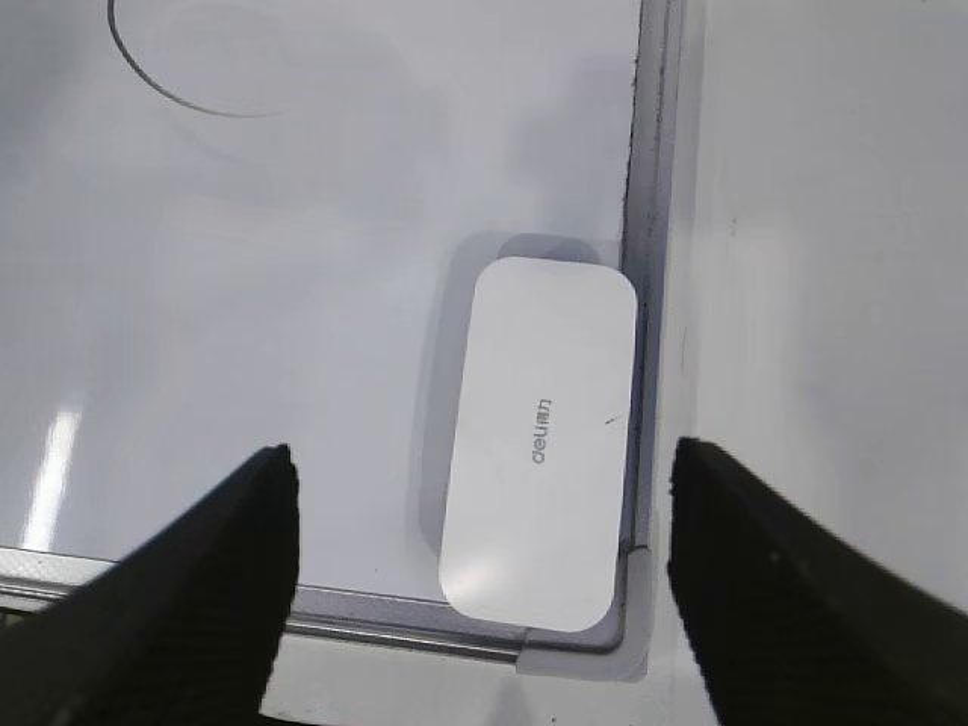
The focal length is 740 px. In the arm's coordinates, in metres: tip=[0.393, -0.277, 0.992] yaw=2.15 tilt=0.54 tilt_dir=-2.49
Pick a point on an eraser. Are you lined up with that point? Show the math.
Eraser: at (540, 442)
Where the gripper would land: (491, 453)
Error right in the image ≈ 0.017 m
Error up in the image ≈ 0.003 m
Image right, in the arm's axes = (cos(yaw), sin(yaw)) = (cos(2.15), sin(2.15)) = (-0.547, 0.837)
Image up, in the arm's axes = (-sin(yaw), cos(yaw)) = (-0.837, -0.547)
Move = error right × image right + error up × image up = 0.017 × (-0.547, 0.837) + 0.003 × (-0.837, -0.547) = (-0.012, 0.013) m
Goal = tip + move = (0.393, -0.277) + (-0.012, 0.013) = (0.381, -0.264) m
Distance to move = √((-0.012)² + 0.013²) = 0.018 m
Lined up (within 0.02 m)? 0.018 < 0.02, so yes
